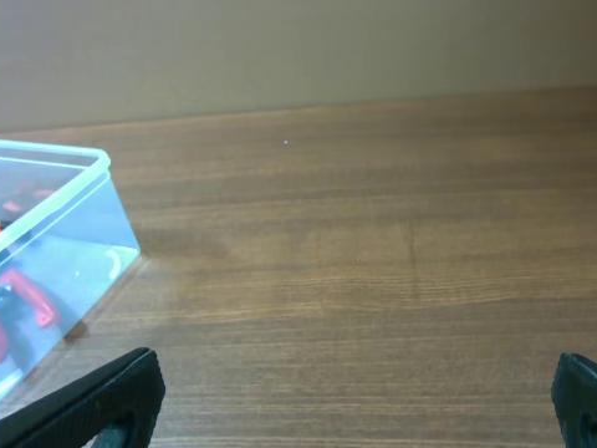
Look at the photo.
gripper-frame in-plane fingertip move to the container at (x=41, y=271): Left 21.7cm and down 7.3cm.
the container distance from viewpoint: 27.4cm.
